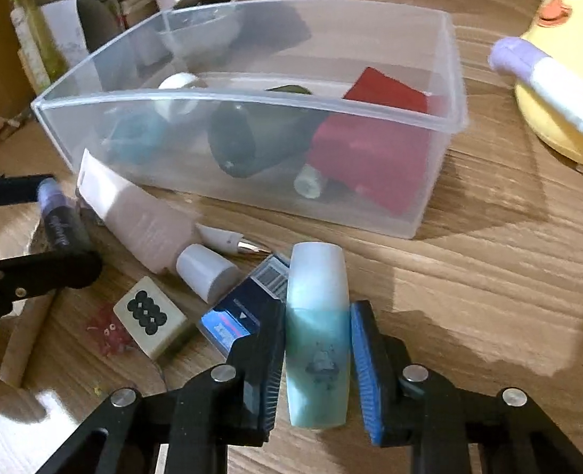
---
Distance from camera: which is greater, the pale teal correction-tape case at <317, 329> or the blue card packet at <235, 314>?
It would be the blue card packet.
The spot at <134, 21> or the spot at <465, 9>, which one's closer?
Pretty sure it's the spot at <465, 9>.
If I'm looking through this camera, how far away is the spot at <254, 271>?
I'd say 14.7 centimeters.
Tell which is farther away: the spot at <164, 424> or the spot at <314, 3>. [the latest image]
It's the spot at <314, 3>.
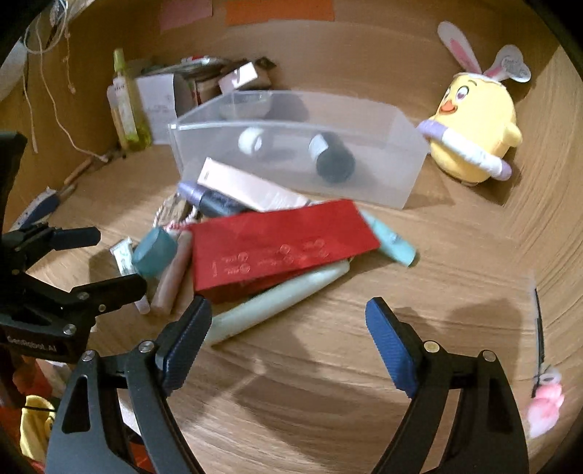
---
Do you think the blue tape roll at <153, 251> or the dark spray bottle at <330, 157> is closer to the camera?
The blue tape roll is closest.
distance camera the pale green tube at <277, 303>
Somewhere near 13.1 centimeters.
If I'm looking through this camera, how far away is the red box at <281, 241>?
I'd say 14.6 centimeters.
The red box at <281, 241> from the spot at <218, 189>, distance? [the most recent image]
About 9.6 centimeters.
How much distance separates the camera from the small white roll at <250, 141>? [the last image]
Close to 19.0 centimeters.
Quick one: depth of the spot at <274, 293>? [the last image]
Roughly 13.3 centimeters from the viewpoint.
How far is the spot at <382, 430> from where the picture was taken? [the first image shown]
Roughly 6.2 centimeters.
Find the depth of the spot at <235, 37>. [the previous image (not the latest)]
I'd estimate 24.6 centimeters.
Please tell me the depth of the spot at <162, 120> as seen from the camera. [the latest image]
It's about 30.8 centimeters away.
